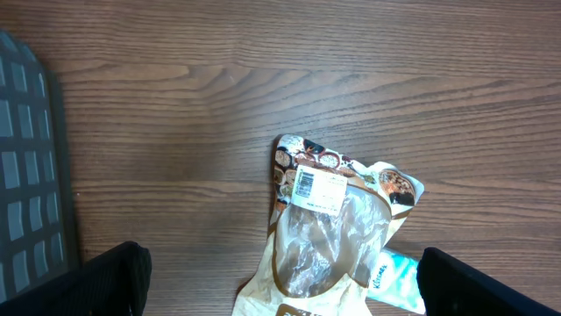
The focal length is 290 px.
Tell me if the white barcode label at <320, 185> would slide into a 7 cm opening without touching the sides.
yep
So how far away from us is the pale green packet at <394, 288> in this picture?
30.4 cm
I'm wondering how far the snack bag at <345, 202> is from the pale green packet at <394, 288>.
11.9 cm
